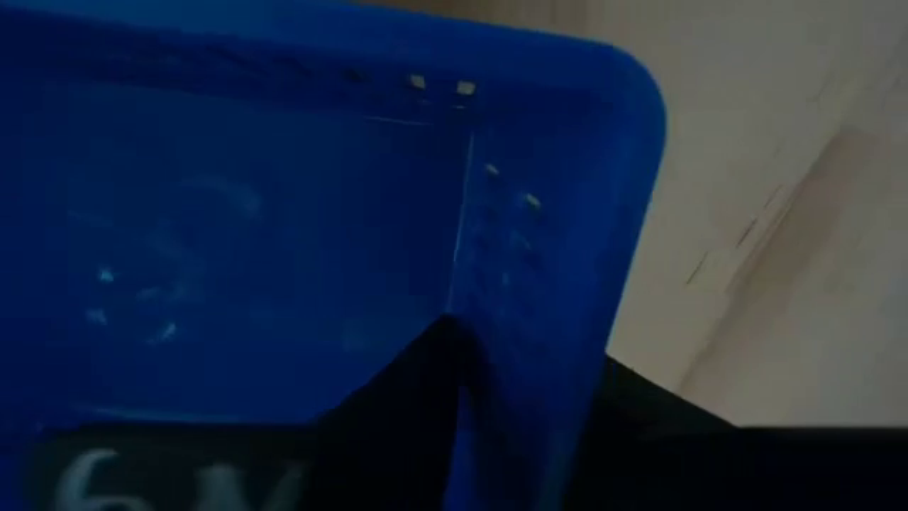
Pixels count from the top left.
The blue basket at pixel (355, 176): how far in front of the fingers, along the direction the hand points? 3.4 centimeters.
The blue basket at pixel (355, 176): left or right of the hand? Left.
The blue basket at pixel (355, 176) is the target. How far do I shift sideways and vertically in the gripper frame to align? Left 3.9 centimeters and up 3.3 centimeters.
